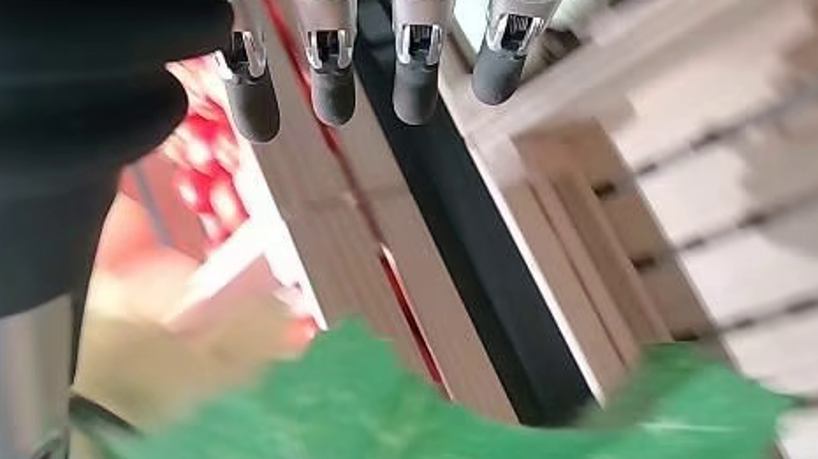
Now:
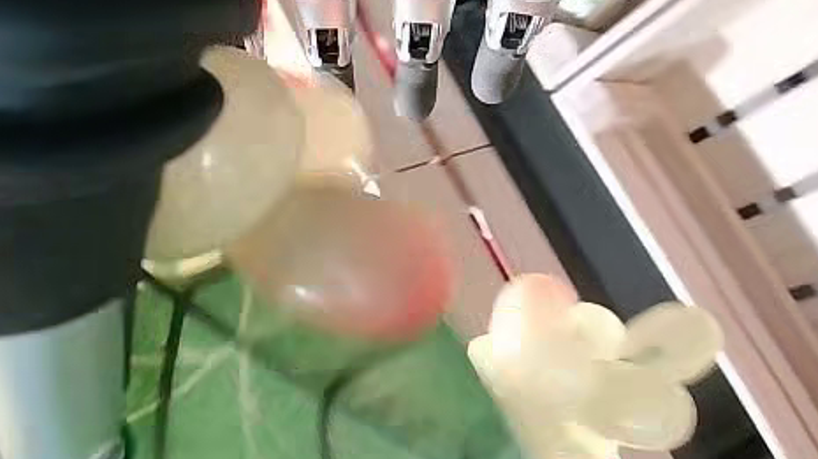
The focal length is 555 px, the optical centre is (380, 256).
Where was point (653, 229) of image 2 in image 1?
[553, 280]
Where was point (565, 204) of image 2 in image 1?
[477, 250]
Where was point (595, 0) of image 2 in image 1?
hidden
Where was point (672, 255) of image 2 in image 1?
[570, 305]
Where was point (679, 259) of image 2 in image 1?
[576, 308]
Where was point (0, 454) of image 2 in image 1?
on the gripper
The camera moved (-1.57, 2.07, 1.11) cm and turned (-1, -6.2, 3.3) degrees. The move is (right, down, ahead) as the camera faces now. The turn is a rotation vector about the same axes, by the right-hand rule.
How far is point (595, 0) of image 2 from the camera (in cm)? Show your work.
In image 1: hidden, so can't triangulate
Depth ~ 41.2 cm
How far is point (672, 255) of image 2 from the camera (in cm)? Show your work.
In image 1: (570, 305)
Lens distortion: small
With the camera's turn undone = (570, 305) rotated by (1, 6.2, -3.3) degrees = (642, 284)
Shift in x = 642 - 672 = -30 px
Pixels from centre = 642 - 380 = 262 px
Depth = (focal length * move right - pixels from centre * move ahead) / shift = (555 * (-1.57) - 262 * 1.11) / (-30) = (-871.35 - 290.82) / (-30) = -1162.17 / (-30) = 38.7 cm
